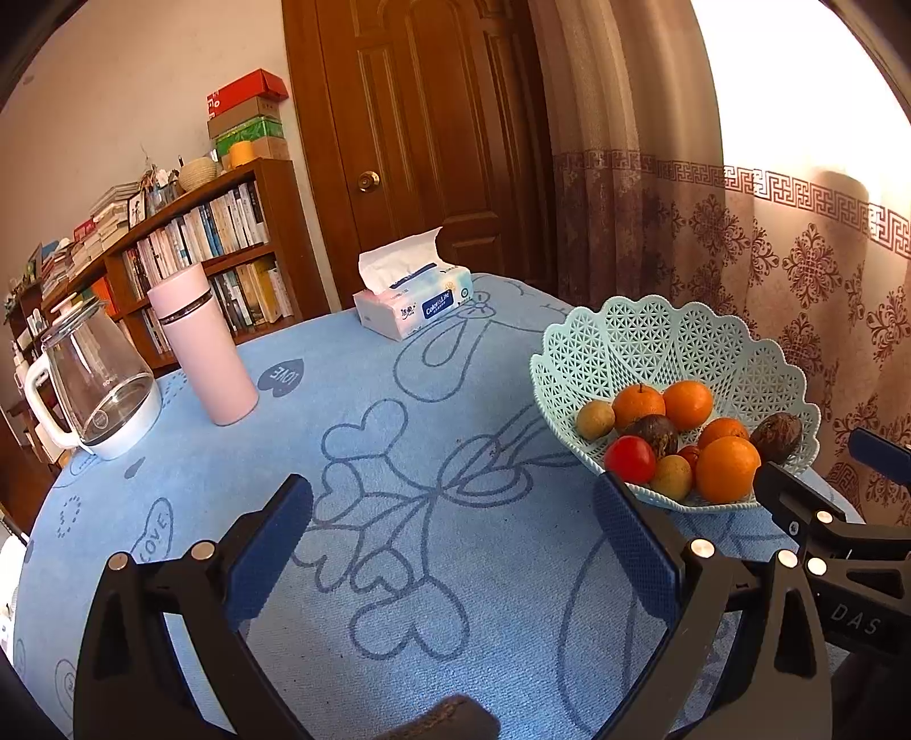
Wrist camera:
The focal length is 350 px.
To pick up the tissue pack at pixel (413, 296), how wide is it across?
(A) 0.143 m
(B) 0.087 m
A

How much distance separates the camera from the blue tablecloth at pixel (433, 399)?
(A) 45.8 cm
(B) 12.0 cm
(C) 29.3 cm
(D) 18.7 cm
C

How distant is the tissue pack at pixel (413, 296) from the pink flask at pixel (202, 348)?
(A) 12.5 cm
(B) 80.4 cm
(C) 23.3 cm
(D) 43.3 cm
C

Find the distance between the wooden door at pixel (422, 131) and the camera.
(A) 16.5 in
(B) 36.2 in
B

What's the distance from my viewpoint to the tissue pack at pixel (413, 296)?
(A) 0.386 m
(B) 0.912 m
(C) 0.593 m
A

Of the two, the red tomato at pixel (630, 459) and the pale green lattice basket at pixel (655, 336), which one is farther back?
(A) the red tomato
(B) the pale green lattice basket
B

